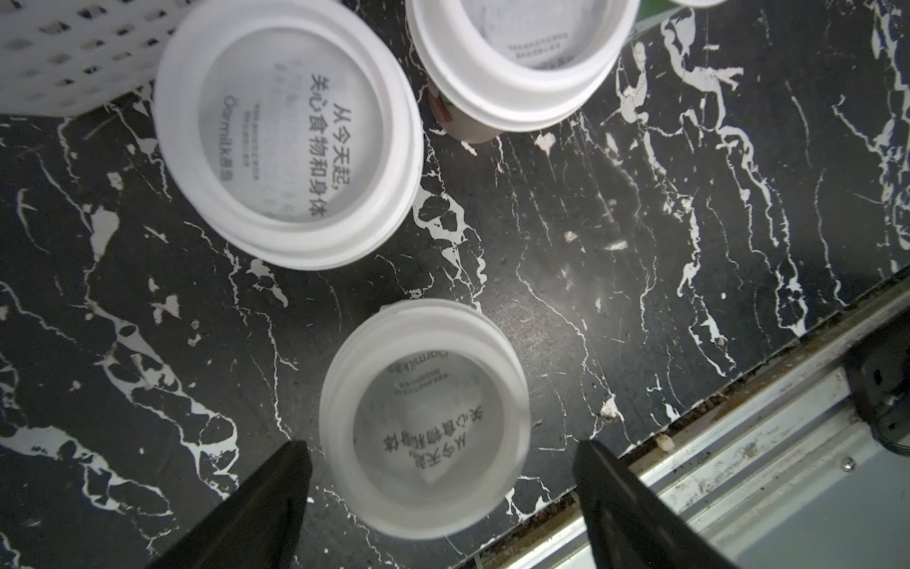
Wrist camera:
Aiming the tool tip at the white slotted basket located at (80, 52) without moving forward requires 12.0 cm left and 10.3 cm up.
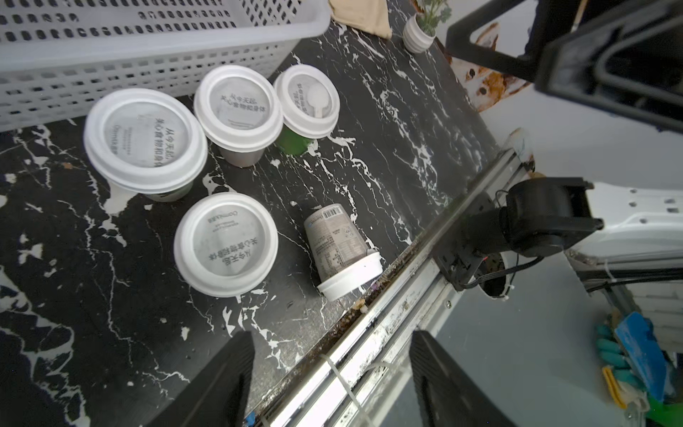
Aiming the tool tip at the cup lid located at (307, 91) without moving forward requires 2.7 cm left and 7.8 cm up.
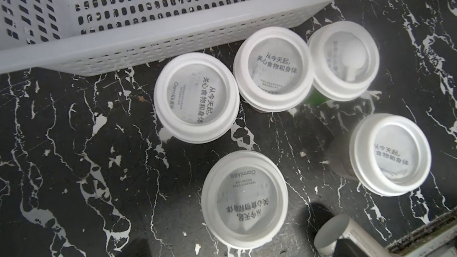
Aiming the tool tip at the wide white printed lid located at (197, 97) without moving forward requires 3.9 cm left and 3.1 cm up.
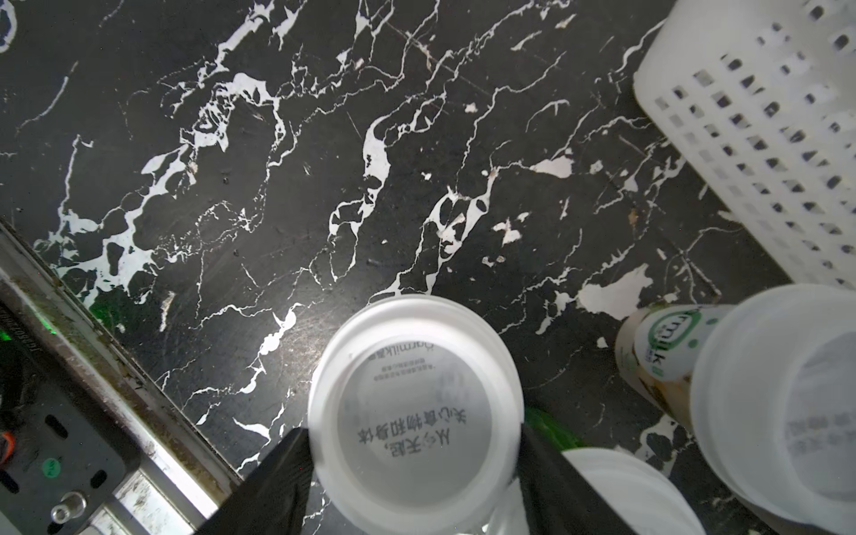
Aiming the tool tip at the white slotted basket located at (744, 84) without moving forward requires 12.0 cm right and 9.6 cm up.
